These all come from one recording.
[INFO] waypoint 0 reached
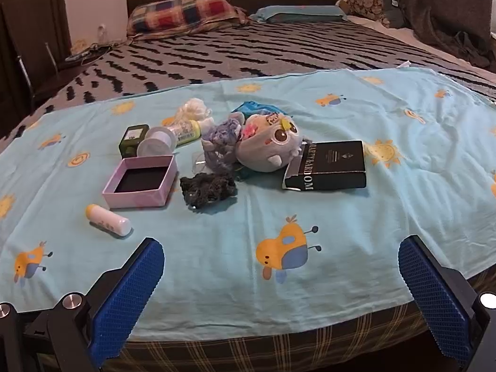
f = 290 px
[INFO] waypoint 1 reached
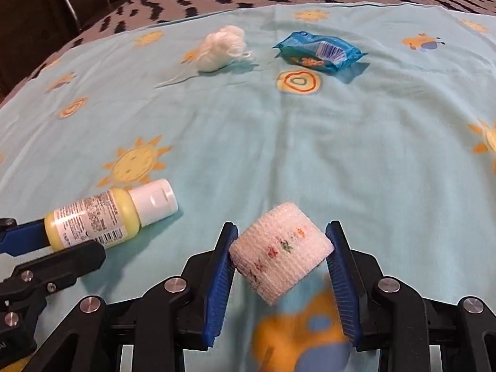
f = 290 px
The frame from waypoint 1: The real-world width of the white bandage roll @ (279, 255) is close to 3 centimeters.
